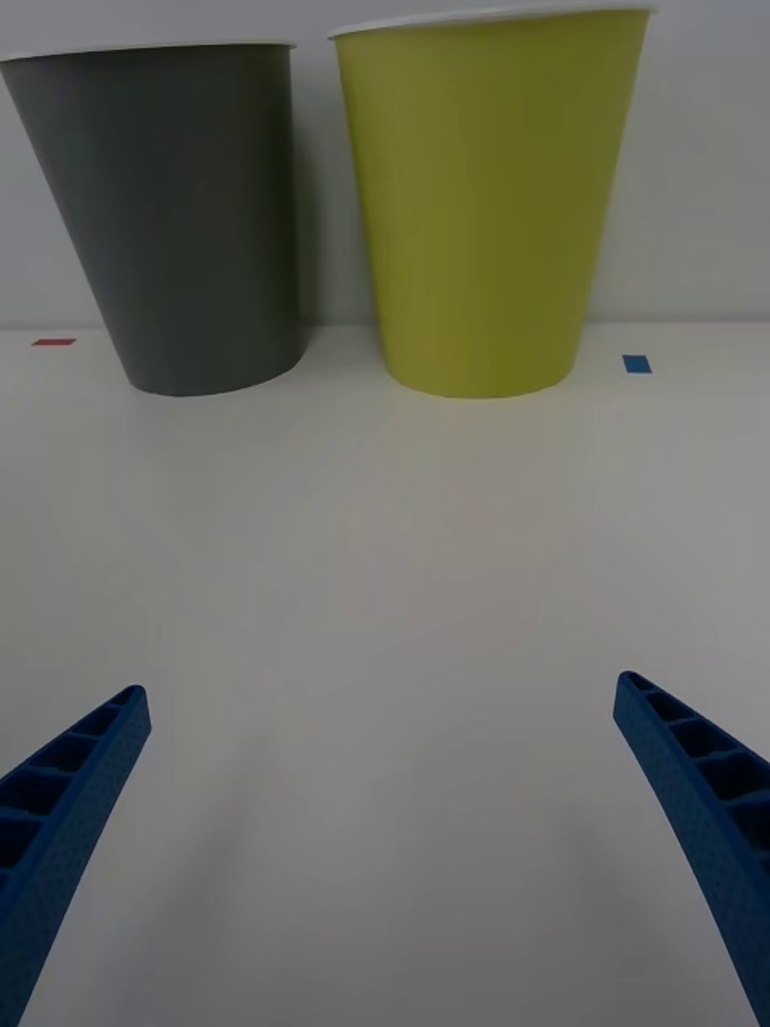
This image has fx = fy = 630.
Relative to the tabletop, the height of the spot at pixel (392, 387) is 0.0 centimetres.
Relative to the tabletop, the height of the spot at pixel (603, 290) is 2.8 centimetres.
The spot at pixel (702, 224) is 8.4 centimetres above the tabletop.
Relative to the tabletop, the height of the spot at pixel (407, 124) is 18.0 centimetres.
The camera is 20.3 centimetres above the tabletop.
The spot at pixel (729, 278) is 3.7 centimetres above the tabletop.
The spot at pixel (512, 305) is 6.9 centimetres above the tabletop.
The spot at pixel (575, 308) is 5.6 centimetres above the tabletop.
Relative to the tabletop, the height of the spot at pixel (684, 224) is 8.5 centimetres.
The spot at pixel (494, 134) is 17.3 centimetres above the tabletop.
